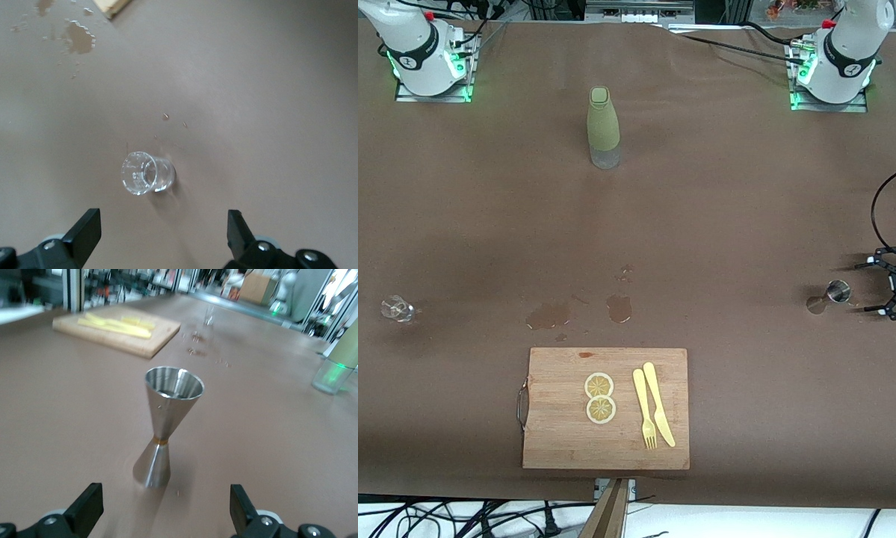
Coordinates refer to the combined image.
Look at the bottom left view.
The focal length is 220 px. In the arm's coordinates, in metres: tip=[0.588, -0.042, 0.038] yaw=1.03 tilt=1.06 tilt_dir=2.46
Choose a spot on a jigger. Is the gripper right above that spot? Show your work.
Jigger: pixel (168, 431)
Going straight down, the gripper lands at: (157, 518)
Offset right in the picture ≈ -0.005 m (measured parallel to the ground, though from here the point appears right of the landing spot)
Offset up in the picture ≈ 0.041 m
Picture right, in the arm's axes = (cos(yaw), sin(yaw)) = (cos(1.03), sin(1.03)) = (0.515, 0.857)
Picture up, in the arm's axes = (-sin(yaw), cos(yaw)) = (-0.857, 0.515)
Move = offset right · picture right + offset up · picture up = -0.005 · (0.515, 0.857) + 0.041 · (-0.857, 0.515) = (-0.038, 0.017) m
Goal = tip + move = (0.588, -0.042) + (-0.038, 0.017) = (0.550, -0.025) m
Distance to move = √((-0.038)² + 0.017²) = 0.042 m
Lined up (within 0.02 m)? 0.042 ≥ 0.02, so no
